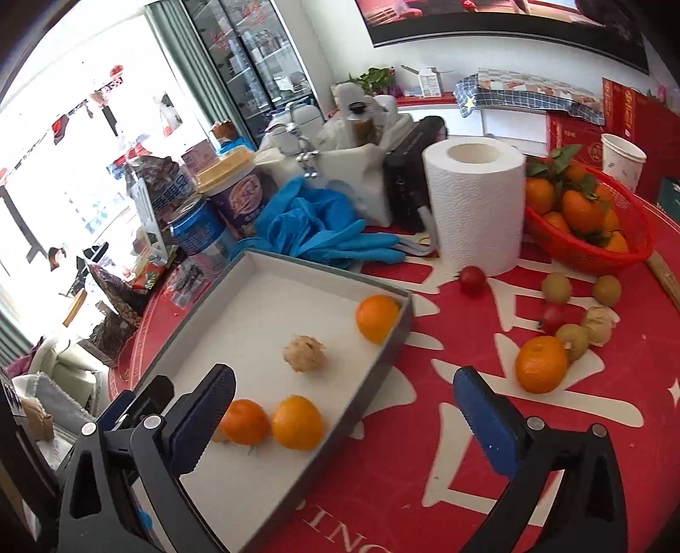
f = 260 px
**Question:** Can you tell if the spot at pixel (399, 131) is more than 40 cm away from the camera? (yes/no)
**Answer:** No

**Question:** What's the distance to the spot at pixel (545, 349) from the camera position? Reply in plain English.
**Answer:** The spot at pixel (545, 349) sits 11.7 cm from the camera.

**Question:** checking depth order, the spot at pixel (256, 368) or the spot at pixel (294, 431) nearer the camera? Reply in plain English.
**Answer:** From the camera's viewpoint, the closer of the spot at pixel (256, 368) and the spot at pixel (294, 431) is the spot at pixel (294, 431).

